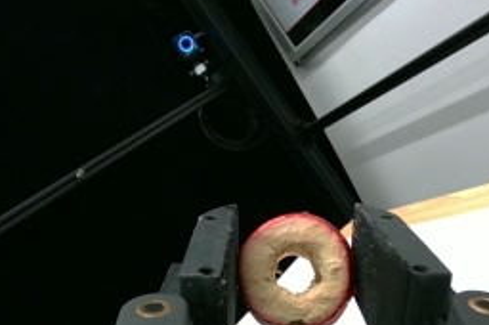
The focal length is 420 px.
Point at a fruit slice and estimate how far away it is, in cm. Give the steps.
Pixel: (297, 234)
Edges: (239, 275), (350, 270)
Span in pixels = √((350 − 239)² + (275 − 270)²) = 111 px
True span ≈ 2.3 cm
Depth = focal length × true span / span in pixels = 420 × 2.3 / 111 = 8.7 cm
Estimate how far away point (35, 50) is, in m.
1.124
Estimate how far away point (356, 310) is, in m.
0.403
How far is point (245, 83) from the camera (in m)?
1.301
